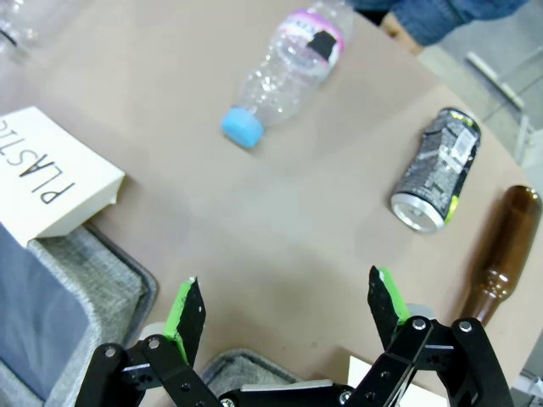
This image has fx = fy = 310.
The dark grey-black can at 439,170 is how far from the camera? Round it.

approx. 0.23 meters

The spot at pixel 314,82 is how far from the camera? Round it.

approx. 0.24 meters

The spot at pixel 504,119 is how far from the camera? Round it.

approx. 1.40 meters

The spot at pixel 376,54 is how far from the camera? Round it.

approx. 0.28 meters

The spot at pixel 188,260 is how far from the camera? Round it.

approx. 0.24 meters

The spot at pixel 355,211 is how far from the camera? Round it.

approx. 0.26 meters

